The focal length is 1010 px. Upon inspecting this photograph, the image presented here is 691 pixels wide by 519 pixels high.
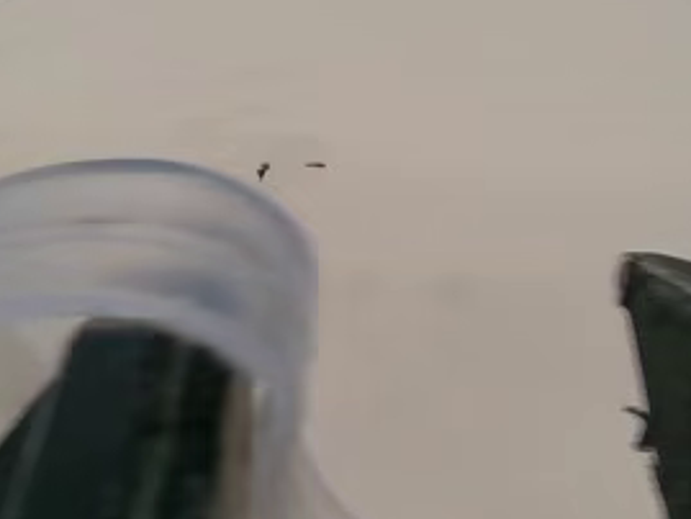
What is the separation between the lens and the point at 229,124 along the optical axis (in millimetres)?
227

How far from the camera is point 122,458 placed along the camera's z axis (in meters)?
0.062

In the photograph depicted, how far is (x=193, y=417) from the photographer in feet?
0.213

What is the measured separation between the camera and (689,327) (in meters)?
0.083

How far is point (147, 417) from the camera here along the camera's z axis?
0.210ft

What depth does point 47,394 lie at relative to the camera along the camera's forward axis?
68 mm
